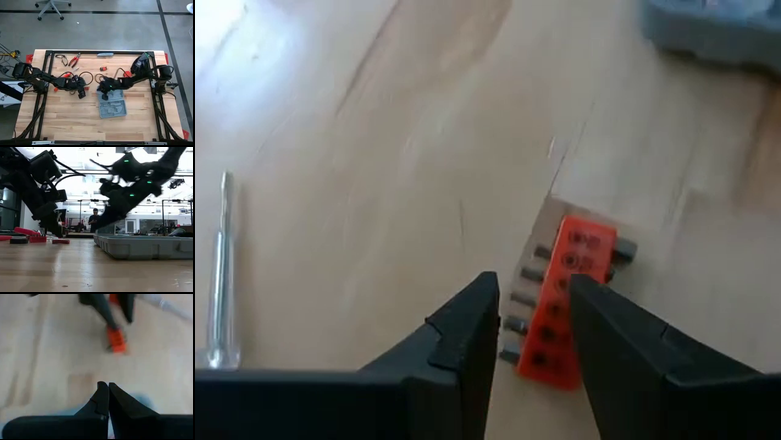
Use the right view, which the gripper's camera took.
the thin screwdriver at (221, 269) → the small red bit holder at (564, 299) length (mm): 118
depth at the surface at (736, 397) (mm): 42
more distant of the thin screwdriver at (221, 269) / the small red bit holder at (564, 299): thin screwdriver
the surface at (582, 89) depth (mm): 150
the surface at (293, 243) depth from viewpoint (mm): 140
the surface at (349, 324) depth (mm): 127
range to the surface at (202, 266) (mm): 139
